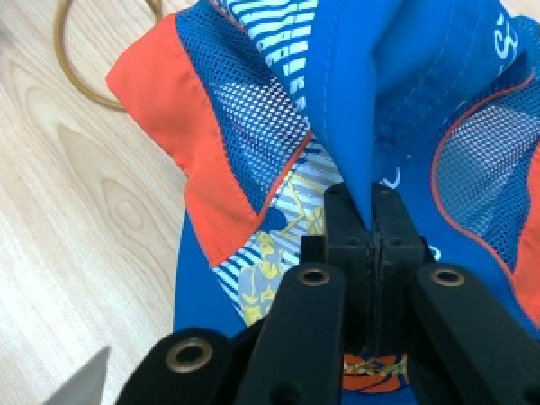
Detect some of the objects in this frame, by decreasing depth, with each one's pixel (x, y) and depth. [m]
- black plastic part: [191, 366]; 0.068 m
- black plastic part: [297, 355]; 0.066 m

